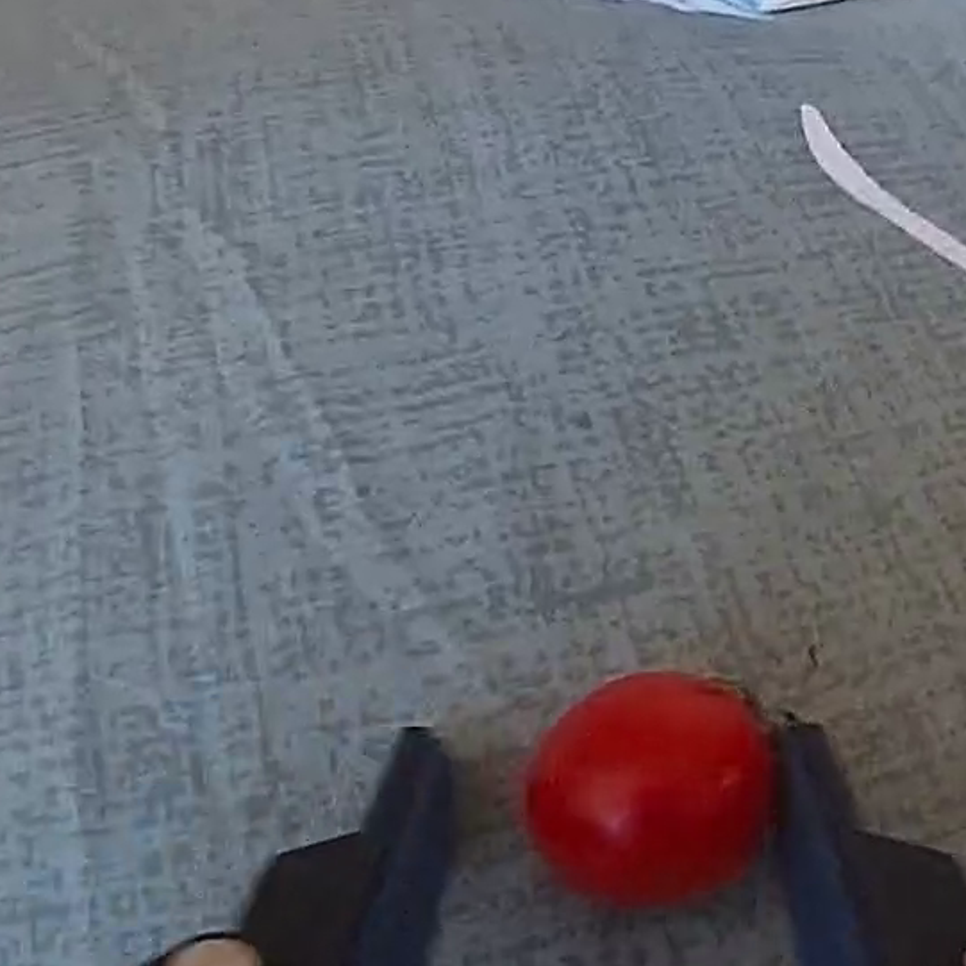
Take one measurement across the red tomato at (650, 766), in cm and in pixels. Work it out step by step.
Physical size ≈ 2.6 cm
Edges: (650, 672), (650, 907)
Size in pixels = 907 - 672 = 235 px
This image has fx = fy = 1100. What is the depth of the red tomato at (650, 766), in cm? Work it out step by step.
Distance from the camera = focal length × physical size / size in pixels = 1100 × 2.6 / 235 = 12.2 cm
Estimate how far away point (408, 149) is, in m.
0.20
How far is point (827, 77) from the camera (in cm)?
22.6
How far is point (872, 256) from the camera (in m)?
0.19
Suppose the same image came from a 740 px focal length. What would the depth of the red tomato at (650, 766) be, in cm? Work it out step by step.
Distance from the camera = focal length × physical size / size in pixels = 740 × 2.6 / 235 = 8.2 cm
